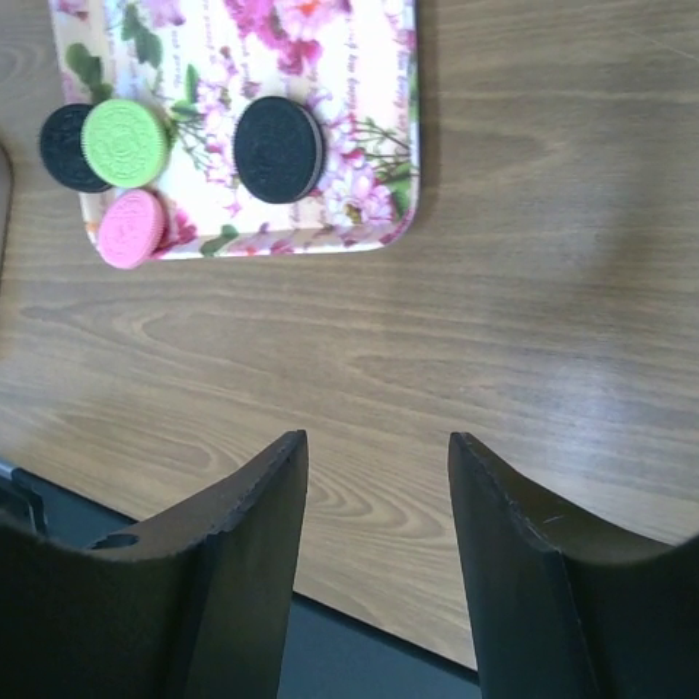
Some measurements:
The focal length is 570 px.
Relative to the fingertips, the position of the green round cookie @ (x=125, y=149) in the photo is higher.
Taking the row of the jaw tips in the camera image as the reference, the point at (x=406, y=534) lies below it.
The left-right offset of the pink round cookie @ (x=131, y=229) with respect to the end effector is 5.2 inches left.
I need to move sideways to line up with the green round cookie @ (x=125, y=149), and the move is 5.1 inches left.
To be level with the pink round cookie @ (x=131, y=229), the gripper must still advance 6.4 inches.
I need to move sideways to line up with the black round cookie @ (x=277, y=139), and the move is 1.7 inches left.
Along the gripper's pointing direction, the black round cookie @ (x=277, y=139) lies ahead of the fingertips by 5.9 inches.
